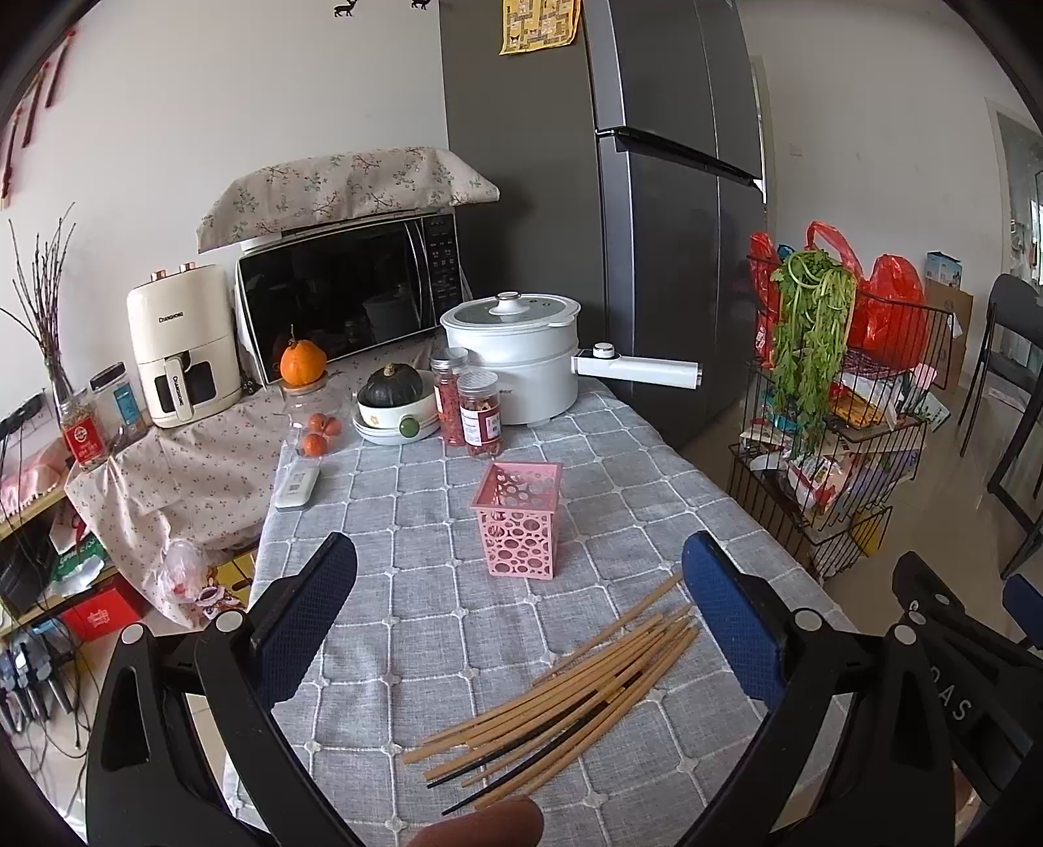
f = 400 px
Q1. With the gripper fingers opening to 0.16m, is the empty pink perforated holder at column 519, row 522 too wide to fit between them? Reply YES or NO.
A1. NO

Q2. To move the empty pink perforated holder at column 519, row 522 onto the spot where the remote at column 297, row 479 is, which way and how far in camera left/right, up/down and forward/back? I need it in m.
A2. 0.342m left, 0.005m up, 0.185m forward

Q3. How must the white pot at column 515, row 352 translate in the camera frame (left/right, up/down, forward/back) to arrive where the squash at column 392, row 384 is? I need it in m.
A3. 0.203m left, 0.041m down, 0.043m forward

